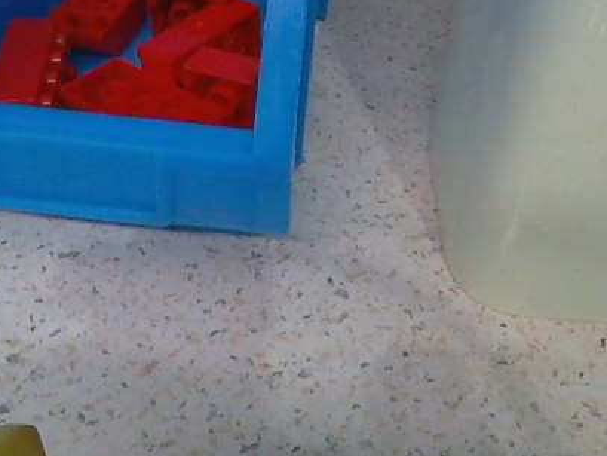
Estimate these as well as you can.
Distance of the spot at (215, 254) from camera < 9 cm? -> No
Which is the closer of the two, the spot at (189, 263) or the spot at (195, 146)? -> spot at (195, 146)
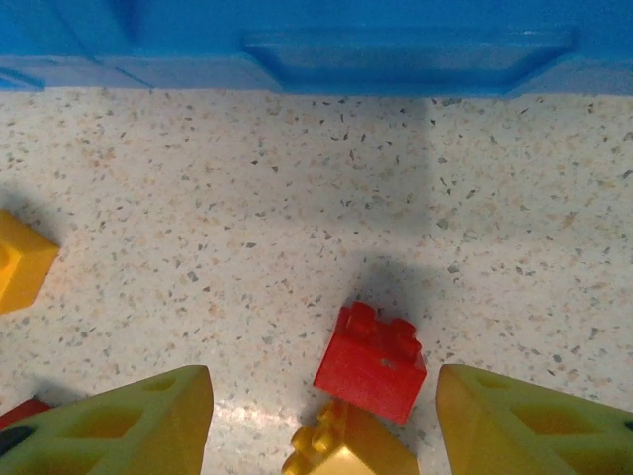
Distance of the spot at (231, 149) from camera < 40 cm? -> Yes
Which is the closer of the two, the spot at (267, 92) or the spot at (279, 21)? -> spot at (279, 21)
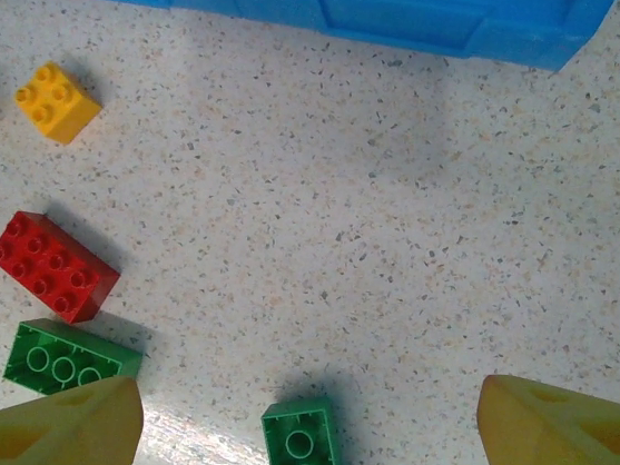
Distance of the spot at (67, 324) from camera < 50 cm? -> Yes
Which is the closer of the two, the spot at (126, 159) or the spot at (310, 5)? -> spot at (310, 5)
